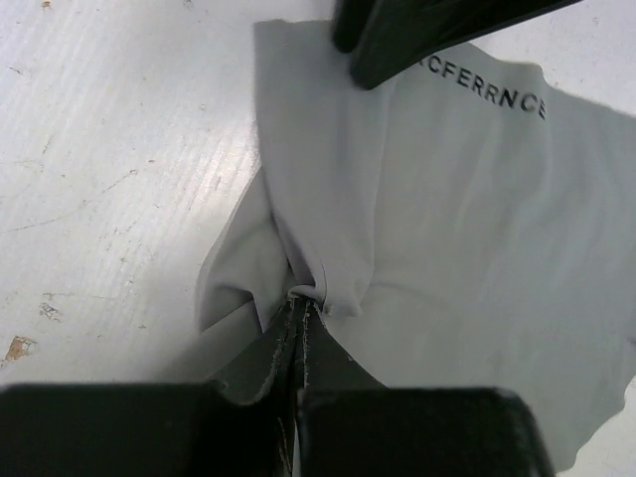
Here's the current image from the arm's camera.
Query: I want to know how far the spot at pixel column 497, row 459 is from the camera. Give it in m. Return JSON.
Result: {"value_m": 0.03}
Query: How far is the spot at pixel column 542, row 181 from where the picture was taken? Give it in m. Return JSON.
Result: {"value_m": 0.18}
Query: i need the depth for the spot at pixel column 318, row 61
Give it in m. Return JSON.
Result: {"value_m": 0.15}
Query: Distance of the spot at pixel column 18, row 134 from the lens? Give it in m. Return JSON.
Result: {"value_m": 0.13}
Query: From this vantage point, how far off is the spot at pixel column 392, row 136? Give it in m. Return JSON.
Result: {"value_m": 0.16}
